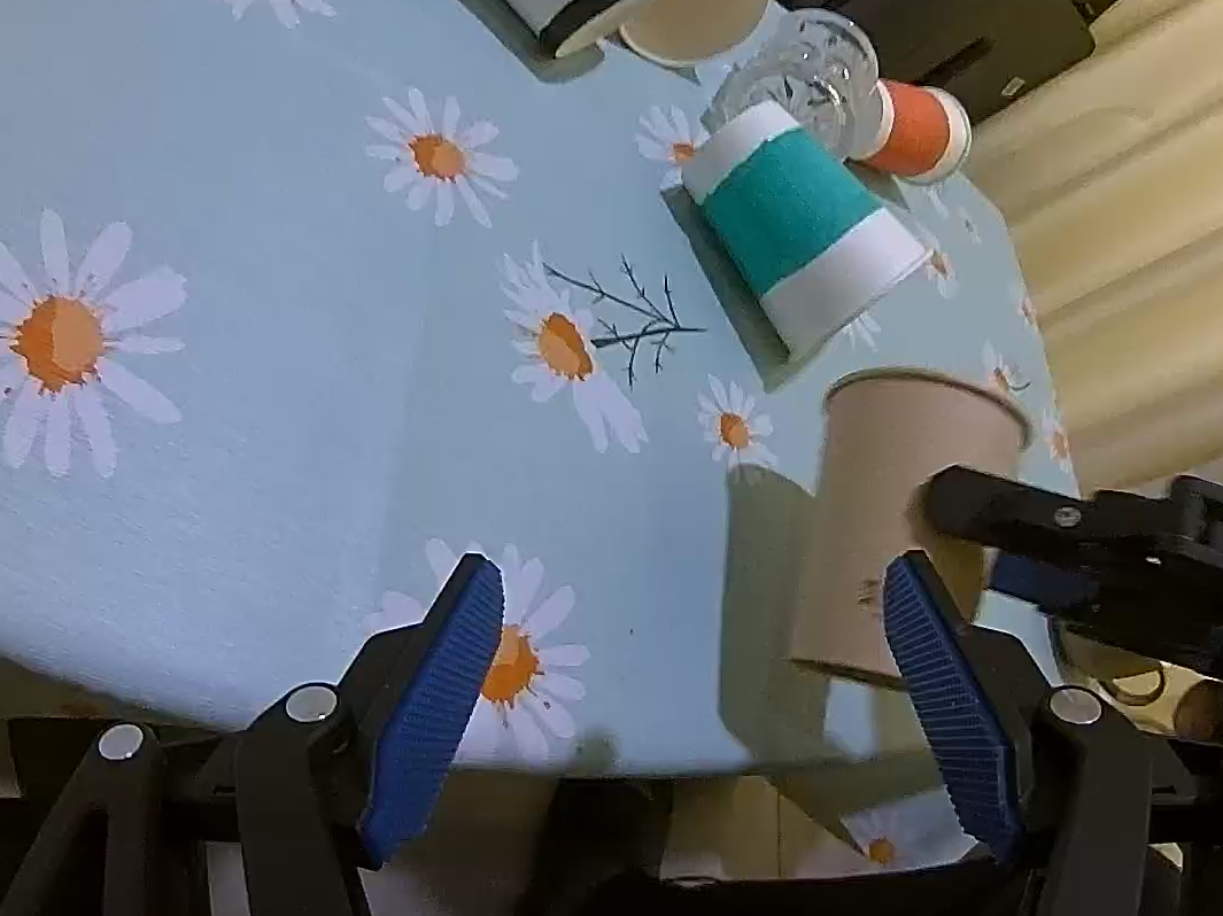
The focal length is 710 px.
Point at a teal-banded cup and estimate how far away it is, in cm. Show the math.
Position in the image: (806, 232)
Opposite edges: (735, 264), (850, 173)
Size in the image = √((850 − 735)² + (264 − 173)²) = 147 px
Real size ≈ 5.9 cm
Depth = focal length × real size ÷ size in the image = 710 × 5.9 ÷ 147 = 28.5 cm
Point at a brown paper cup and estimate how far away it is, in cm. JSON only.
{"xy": [896, 429], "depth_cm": 19.6}
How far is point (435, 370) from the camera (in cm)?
18.6
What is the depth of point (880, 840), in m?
0.489
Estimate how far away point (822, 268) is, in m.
0.262
